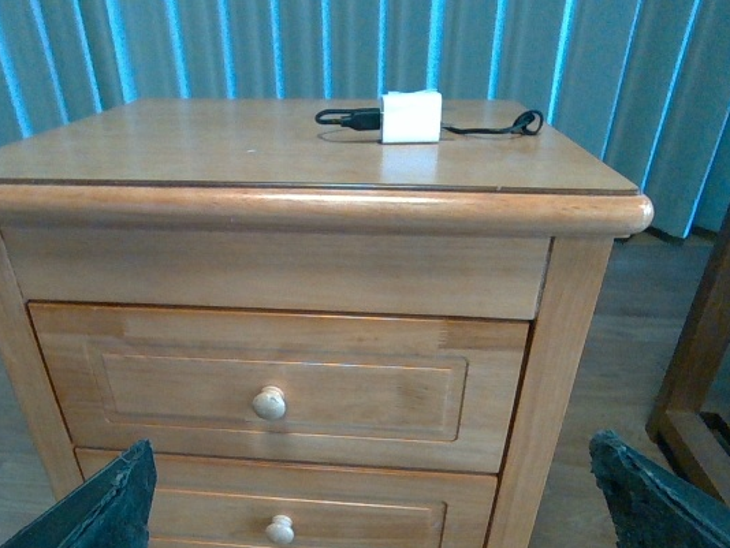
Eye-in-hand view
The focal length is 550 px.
**Euclidean distance, fingertips → the similar drawer @ 297,510?
A: 59.1 inches B: 16.7 inches C: 31.4 inches D: 8.9 inches**
B

**Euclidean distance, fingertips → the white charger block @ 410,118?
A: 15.1 inches B: 4.3 inches C: 2.3 inches D: 8.0 inches**
A

